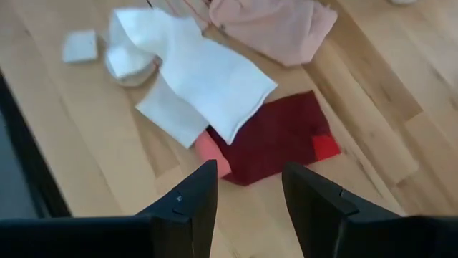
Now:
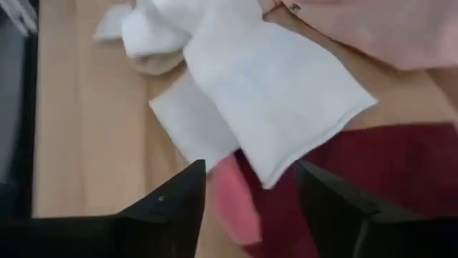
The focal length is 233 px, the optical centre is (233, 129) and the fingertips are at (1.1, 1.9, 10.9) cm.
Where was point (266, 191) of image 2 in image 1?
[229, 146]
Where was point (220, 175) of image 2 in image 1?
[199, 144]
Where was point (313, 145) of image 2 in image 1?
[249, 116]
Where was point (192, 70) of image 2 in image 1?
[167, 82]
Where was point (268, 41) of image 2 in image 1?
[211, 55]
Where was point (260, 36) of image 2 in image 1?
[204, 51]
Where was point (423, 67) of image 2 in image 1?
[296, 64]
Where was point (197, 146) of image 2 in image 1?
[180, 129]
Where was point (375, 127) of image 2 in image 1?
[278, 99]
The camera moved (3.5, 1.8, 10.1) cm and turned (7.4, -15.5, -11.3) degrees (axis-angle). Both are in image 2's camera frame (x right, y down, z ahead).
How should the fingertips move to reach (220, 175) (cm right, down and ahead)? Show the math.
Match in image 1: (199, 144)
Lens distortion: small
With the camera's turn undone = (199, 144) rotated by (-7.4, 15.5, 11.3) degrees = (257, 174)
Parallax in x = 257 - 220 = 37 px
Pixels from centre = 257 - 233 = 24 px
Depth = (focal length * move right - pixels from centre * move ahead) / parallax = (233 * 3.5 - 24 * 10.1) / 37 = (815.5 - 242.4) / 37 = 573.1 / 37 = 15.5 cm
Right of the camera = (x - centre x) * depth / focal length = (220 - 233) * 15.5 / 233 = -0.9 cm
Down from the camera = (y - centre y) * depth / focal length = (175 - 129) * 15.5 / 233 = 3.1 cm
Offset = (right, down, depth) - fingertips = (-0.9, 3.1, 15.5) - (1.1, 1.9, 10.9) = (-2.0, 1.2, 4.6) cm
Between the fingers? no
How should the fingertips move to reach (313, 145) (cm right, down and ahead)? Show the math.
Match in image 1: (249, 116)
Lens distortion: small
With the camera's turn undone = (249, 116) rotated by (-7.4, 15.5, 11.3) degrees = (314, 156)
Parallax in y = 156 - 145 = 11 px
Pixels from centre = 156 - 129 = 27 px
Depth = (focal length * move down - pixels from centre * move ahead) / parallax = (233 * 1.8 - 27 * 10.1) / 11 = (419.4 - 272.7) / 11 = 146.7 / 11 = 13.3 cm
Right of the camera = (x - centre x) * depth / focal length = (313 - 233) * 13.3 / 233 = 4.6 cm
Down from the camera = (y - centre y) * depth / focal length = (145 - 129) * 13.3 / 233 = 0.9 cm
Offset = (right, down, depth) - fingertips = (4.6, 0.9, 13.3) - (1.1, 1.9, 10.9) = (3.5, -1.0, 2.4) cm
Between the fingers? no
